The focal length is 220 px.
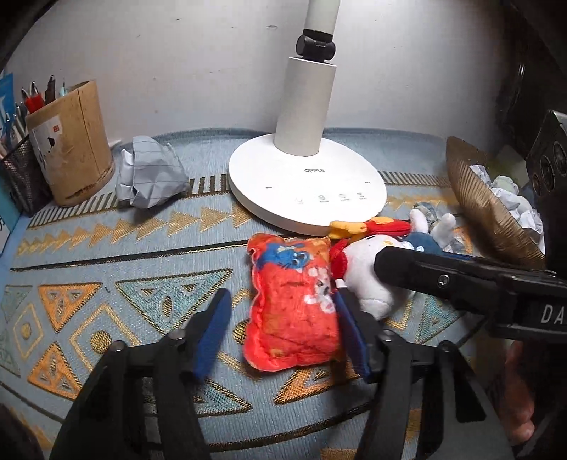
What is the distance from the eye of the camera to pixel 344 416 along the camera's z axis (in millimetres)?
85

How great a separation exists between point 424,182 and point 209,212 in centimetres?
28.6

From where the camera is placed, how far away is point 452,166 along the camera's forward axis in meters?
0.199

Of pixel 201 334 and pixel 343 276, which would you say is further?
pixel 343 276

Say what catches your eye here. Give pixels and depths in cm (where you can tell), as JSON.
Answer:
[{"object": "red plush pillow", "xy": [294, 311], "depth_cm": 10.2}, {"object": "woven basket", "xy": [489, 212]}, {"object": "pen holder", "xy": [71, 142]}, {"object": "patterned mat", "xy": [106, 255], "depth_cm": 12.8}]

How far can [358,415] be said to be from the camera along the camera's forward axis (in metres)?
0.085

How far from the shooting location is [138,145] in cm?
13.4

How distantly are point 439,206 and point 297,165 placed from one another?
0.193 meters

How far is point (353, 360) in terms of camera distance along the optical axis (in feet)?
0.256

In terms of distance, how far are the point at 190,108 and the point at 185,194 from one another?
0.120 m

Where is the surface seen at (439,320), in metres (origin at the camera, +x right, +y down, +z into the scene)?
(0.122, 0.065, 0.126)

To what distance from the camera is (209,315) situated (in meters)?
0.088

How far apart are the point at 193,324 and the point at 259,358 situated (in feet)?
0.111

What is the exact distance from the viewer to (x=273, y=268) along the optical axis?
119 millimetres

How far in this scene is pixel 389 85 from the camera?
230 millimetres

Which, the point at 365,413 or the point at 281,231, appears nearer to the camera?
the point at 365,413

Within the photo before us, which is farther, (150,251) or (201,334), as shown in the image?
(150,251)

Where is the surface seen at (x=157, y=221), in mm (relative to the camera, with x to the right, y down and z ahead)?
(-99, -12, 155)
